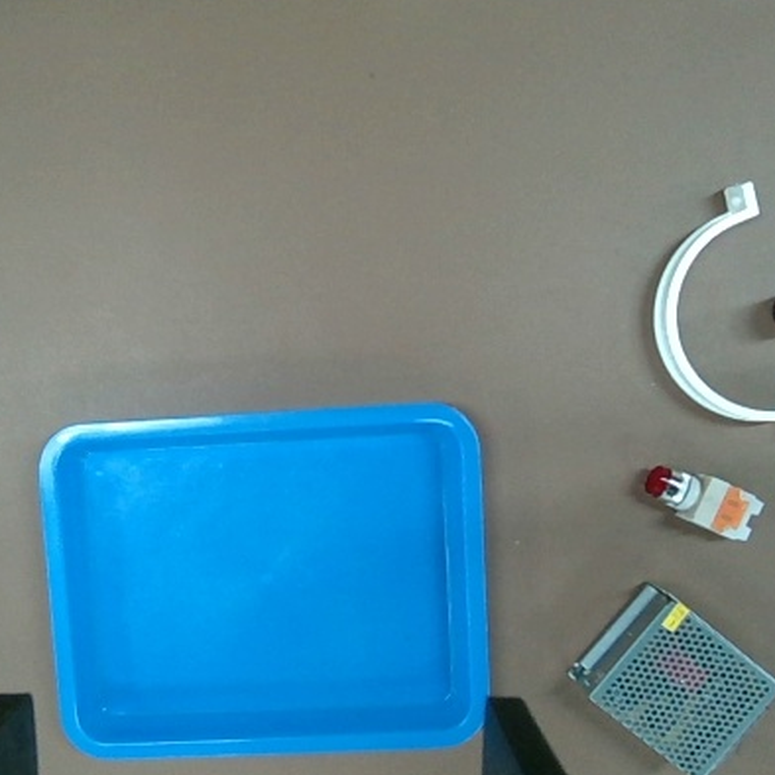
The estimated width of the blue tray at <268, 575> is 333 mm.
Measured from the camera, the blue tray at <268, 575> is 606 mm away.
